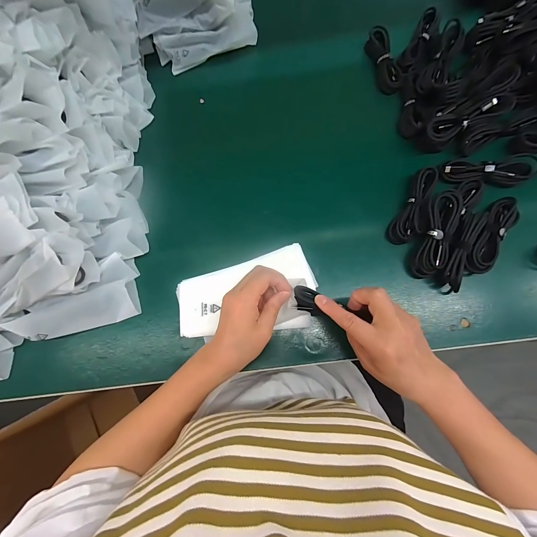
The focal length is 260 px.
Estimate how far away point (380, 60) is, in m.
0.414
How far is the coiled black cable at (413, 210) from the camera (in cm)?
36.2
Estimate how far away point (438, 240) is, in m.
0.335
